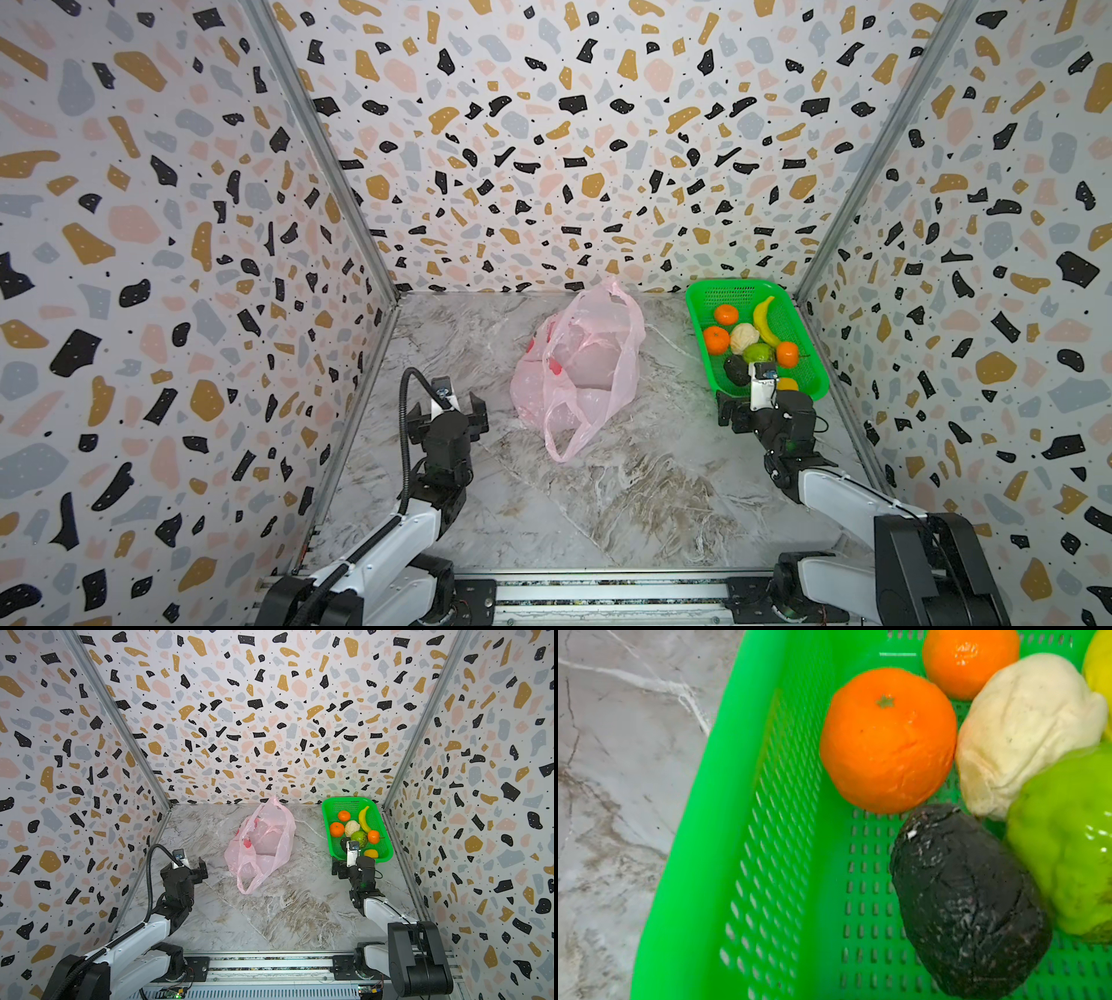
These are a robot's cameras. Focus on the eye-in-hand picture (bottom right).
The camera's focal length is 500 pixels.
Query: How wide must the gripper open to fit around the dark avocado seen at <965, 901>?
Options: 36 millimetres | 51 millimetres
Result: 51 millimetres
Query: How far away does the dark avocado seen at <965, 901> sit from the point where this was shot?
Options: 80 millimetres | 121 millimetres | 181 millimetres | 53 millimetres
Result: 181 millimetres
